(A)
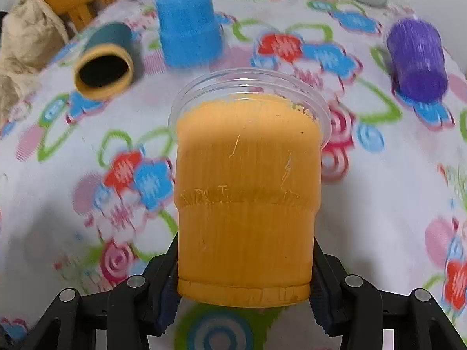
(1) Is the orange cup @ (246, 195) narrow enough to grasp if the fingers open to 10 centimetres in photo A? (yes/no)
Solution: yes
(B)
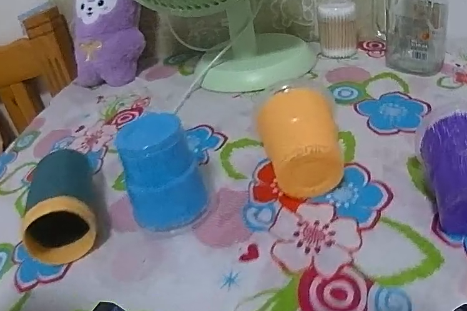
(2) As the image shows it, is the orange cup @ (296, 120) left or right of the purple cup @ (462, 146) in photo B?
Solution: left
